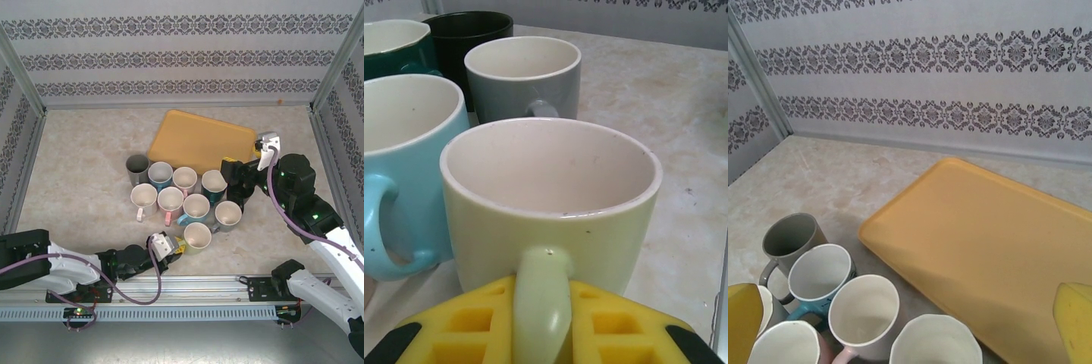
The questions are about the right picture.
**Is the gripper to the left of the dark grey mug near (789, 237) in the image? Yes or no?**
no

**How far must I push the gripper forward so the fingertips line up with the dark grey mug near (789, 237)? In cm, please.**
30.9 centimetres

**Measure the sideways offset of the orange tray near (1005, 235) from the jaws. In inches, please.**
right 6.3 inches

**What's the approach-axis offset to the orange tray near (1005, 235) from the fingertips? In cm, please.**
32.6 centimetres

